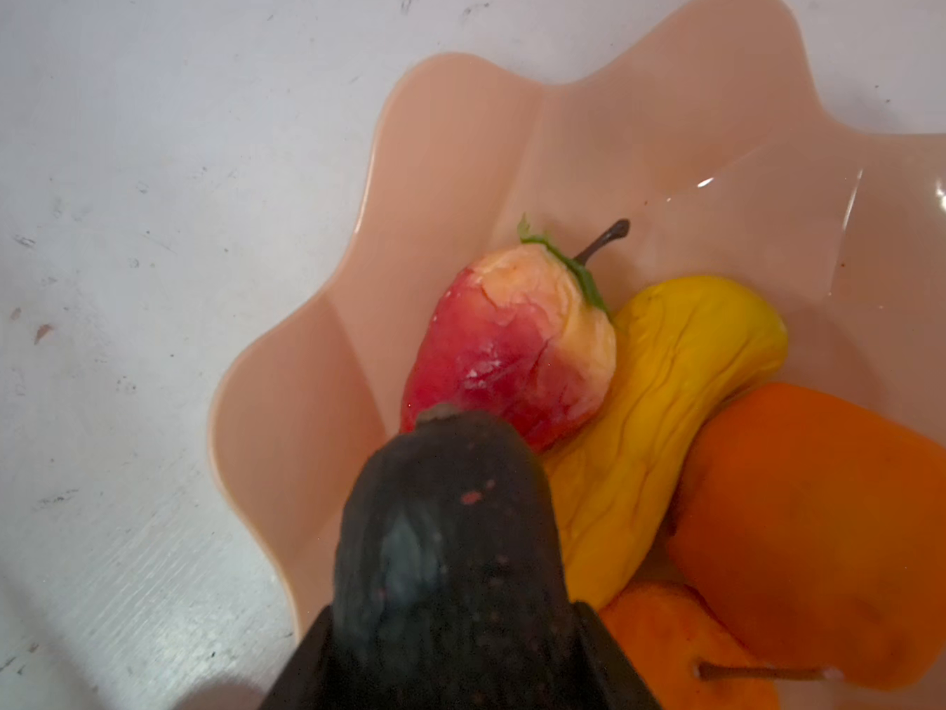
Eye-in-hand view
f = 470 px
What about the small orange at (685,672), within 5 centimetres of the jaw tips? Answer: no
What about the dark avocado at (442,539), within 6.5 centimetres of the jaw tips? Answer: yes
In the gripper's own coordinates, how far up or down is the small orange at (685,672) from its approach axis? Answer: 3.7 centimetres down
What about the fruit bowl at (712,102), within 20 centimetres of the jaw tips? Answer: yes
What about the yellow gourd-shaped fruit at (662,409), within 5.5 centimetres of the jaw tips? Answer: no
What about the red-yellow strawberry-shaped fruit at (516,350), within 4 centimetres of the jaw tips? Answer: no
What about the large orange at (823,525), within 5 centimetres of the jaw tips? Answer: no
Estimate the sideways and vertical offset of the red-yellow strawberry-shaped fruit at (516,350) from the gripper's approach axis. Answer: 1.9 centimetres to the right, 3.4 centimetres up
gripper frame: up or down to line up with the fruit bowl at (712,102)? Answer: up
